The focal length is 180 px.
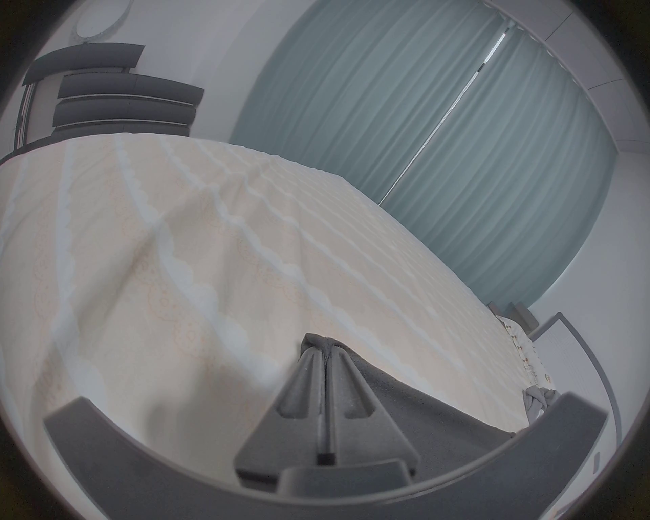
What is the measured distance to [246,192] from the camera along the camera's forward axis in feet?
0.700

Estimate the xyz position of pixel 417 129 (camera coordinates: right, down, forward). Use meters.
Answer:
(0.642, -0.898, 0.946)

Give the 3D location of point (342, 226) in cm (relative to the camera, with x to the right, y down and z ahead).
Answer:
(3.4, -6.0, 31.4)

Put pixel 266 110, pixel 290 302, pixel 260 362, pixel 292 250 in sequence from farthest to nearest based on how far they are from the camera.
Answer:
pixel 266 110, pixel 292 250, pixel 290 302, pixel 260 362

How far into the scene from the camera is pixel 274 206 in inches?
8.90

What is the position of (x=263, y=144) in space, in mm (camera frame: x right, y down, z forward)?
(-561, -1065, 1403)

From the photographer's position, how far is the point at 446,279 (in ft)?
1.819

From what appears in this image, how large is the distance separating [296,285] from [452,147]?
1415mm

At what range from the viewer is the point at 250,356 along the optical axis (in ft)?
0.266

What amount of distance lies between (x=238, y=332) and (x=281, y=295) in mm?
43

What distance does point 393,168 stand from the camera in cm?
111.0

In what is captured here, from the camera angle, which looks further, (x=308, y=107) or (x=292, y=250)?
(x=308, y=107)

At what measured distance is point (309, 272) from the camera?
6.41 inches

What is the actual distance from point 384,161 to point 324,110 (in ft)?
2.089

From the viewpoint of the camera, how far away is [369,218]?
524 millimetres

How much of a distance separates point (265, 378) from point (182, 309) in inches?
2.28

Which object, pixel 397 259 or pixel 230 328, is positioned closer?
pixel 230 328

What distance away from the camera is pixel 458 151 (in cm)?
89.5

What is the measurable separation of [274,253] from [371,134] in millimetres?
1338

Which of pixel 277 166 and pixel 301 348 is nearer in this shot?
pixel 301 348

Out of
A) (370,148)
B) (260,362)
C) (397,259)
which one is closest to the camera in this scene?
(260,362)

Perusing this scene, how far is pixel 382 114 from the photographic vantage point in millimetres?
993

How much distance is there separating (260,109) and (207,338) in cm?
197.4
